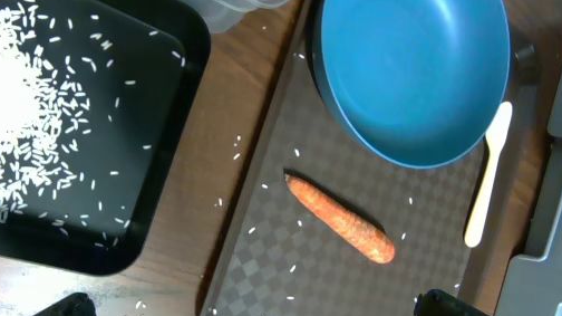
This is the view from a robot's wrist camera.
Q1. To bring the black tray at 137,10 to the middle of the view, should the viewport pan left or right?
A1. left

Q2. Suppose a hand presses on the camera-view left side of the orange carrot and shoves it sideways; will the orange carrot go toward the gripper or away from the gripper?
A2. away from the gripper

